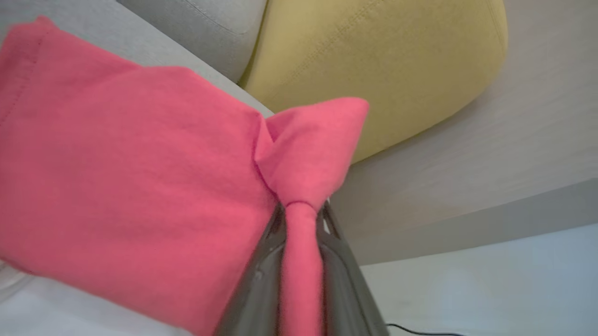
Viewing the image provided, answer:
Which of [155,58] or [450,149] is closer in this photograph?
[155,58]

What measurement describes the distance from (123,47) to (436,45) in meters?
0.39

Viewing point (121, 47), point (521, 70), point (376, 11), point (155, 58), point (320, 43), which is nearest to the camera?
point (121, 47)

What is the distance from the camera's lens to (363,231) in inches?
20.17

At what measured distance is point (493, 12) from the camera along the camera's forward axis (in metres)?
0.31

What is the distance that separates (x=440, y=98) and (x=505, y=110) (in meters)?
0.12

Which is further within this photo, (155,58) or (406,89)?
(406,89)

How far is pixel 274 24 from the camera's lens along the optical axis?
515 millimetres

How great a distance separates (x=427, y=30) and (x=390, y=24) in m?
0.05

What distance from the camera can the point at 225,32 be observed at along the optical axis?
0.40 metres

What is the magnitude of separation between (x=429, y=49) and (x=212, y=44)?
13.54 inches

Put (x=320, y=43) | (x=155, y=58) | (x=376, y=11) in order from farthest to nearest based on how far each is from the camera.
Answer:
(x=320, y=43) → (x=376, y=11) → (x=155, y=58)

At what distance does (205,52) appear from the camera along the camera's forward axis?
15.34 inches

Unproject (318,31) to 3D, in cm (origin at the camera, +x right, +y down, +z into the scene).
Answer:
(3.1, -24.6, 35.9)

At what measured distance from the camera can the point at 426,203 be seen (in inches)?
17.28

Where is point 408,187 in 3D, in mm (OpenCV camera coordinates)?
(226, 3, 474)

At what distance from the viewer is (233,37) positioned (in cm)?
40.7

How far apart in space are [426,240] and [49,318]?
1.679 ft

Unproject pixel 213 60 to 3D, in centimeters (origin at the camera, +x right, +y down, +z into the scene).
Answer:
(-15.2, -22.4, 40.5)

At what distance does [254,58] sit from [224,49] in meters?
0.10

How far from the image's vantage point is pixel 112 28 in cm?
21.8

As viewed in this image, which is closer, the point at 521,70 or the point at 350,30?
the point at 350,30

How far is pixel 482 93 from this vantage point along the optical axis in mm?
432
